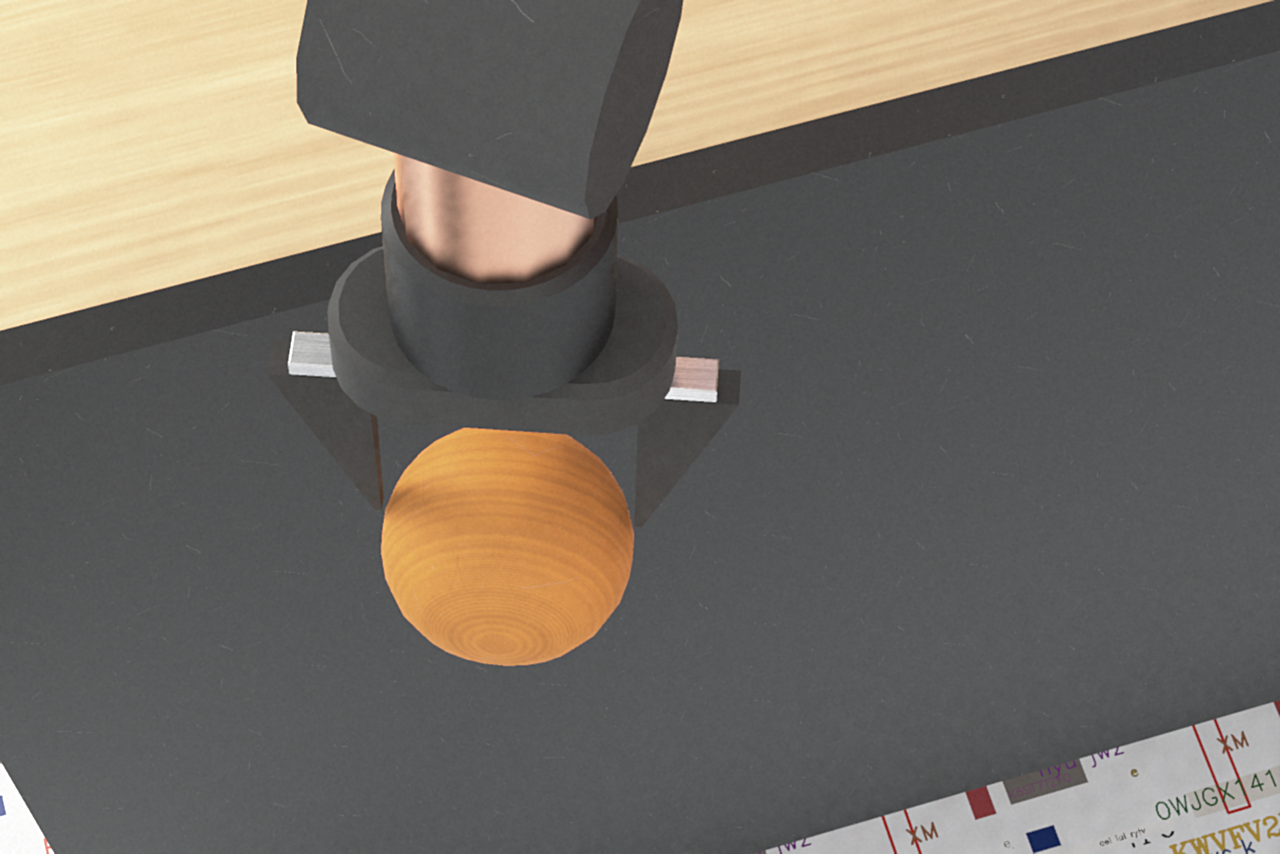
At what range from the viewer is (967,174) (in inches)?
41.19

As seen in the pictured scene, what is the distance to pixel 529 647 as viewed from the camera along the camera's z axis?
3.102 ft

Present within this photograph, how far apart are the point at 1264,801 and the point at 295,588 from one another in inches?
30.20

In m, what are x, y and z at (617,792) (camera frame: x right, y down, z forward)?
(-0.012, 0.191, 1.553)

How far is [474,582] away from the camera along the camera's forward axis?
0.927m

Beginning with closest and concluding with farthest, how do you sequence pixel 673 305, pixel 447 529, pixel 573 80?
pixel 573 80 → pixel 673 305 → pixel 447 529

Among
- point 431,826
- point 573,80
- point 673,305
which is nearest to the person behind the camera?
point 573,80

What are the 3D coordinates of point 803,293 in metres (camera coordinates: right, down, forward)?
(0.060, -0.049, 1.092)

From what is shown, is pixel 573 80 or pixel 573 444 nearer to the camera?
pixel 573 80

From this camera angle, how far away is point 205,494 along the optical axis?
109.3 centimetres

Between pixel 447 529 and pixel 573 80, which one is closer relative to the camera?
pixel 573 80

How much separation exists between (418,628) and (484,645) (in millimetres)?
25

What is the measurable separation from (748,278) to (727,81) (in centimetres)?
16.5

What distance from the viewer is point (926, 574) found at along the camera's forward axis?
1.398m

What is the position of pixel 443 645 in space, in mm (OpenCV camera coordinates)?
(-63, 70, 955)

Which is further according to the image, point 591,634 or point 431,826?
point 431,826

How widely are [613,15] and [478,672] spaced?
65.3 cm

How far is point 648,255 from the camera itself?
3.376 feet

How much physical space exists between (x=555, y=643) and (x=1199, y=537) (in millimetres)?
603

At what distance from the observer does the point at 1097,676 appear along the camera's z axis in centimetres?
162.3

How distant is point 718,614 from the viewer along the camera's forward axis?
1.363m

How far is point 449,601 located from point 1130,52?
312mm

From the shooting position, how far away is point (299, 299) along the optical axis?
0.989 m
